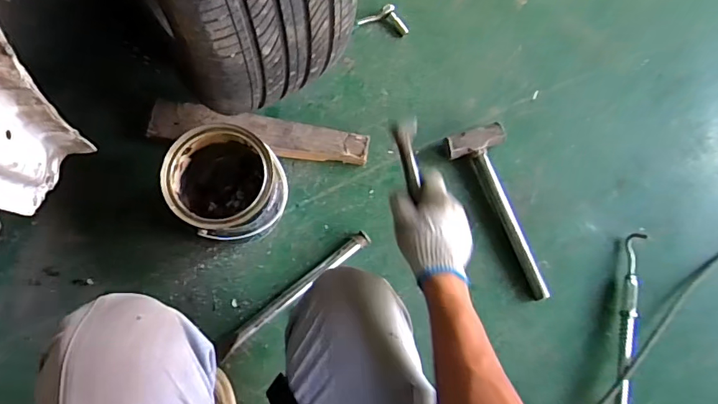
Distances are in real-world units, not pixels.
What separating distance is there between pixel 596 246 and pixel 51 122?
813mm

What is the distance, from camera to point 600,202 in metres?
0.86

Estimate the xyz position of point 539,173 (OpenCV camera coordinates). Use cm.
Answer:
(31.4, -4.9, 83.6)

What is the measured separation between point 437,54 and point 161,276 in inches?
25.47

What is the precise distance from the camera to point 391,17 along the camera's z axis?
2.997ft

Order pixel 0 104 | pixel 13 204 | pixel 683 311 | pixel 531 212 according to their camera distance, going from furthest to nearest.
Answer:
pixel 531 212 → pixel 683 311 → pixel 13 204 → pixel 0 104

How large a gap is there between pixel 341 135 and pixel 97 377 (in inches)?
22.17

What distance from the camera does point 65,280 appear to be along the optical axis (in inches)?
31.75

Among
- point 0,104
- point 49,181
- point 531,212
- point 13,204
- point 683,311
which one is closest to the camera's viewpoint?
point 0,104

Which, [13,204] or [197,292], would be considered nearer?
[13,204]

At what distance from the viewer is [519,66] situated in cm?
92.0

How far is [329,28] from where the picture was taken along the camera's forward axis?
55.1 cm

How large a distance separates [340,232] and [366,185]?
9.6 centimetres

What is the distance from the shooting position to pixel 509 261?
82.8 cm

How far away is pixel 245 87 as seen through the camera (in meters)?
0.57

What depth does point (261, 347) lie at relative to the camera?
78.9 centimetres

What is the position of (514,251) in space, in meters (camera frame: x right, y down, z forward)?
(0.268, 0.086, 0.829)

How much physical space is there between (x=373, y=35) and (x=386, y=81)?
97 millimetres

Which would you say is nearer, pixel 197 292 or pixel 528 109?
pixel 197 292

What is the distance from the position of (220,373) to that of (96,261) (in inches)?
11.27

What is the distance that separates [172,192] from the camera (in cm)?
69.3

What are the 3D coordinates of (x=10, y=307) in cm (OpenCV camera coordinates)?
(-57.4, 17.4, 78.9)

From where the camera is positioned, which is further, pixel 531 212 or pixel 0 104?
pixel 531 212
